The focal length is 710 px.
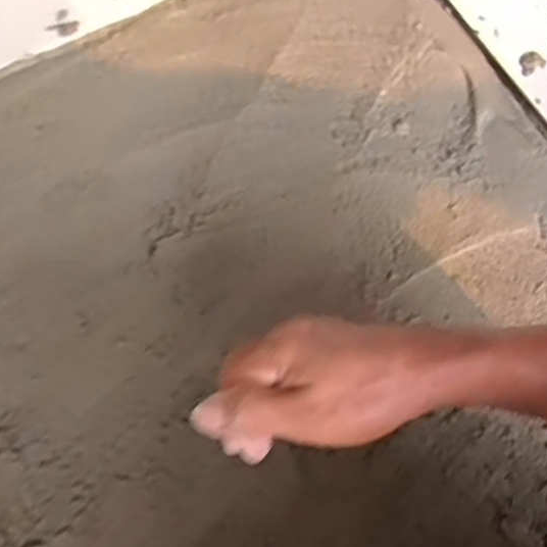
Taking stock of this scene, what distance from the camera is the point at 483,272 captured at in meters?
0.631

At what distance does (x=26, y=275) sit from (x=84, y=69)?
0.727 ft

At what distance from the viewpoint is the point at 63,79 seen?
0.742 meters

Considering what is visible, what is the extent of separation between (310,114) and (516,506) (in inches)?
15.65

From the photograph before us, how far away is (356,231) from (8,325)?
1.040 feet

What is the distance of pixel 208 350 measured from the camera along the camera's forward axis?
0.637 m

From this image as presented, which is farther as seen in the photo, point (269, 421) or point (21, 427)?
point (21, 427)

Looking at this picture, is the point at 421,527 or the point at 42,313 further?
the point at 42,313

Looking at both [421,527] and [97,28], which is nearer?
[421,527]

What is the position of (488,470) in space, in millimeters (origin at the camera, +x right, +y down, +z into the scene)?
(174, 158, 584)

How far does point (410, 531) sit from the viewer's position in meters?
0.575

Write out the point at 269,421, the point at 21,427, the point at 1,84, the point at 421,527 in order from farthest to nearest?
1. the point at 1,84
2. the point at 21,427
3. the point at 421,527
4. the point at 269,421

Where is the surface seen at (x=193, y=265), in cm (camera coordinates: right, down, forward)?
(-7.2, -0.9, 66.7)

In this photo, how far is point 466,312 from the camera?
24.46 inches

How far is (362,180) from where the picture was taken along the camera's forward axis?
0.673 metres

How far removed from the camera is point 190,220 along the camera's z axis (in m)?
0.681

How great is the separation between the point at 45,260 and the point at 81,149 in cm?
11.3

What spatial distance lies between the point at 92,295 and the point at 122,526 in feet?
0.633

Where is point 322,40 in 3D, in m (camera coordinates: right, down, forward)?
(0.051, -0.244, 0.726)

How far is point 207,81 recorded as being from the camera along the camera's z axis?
0.723 meters

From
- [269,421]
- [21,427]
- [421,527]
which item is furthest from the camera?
[21,427]

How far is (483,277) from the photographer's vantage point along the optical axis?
630mm

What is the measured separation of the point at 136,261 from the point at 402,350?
1.230ft
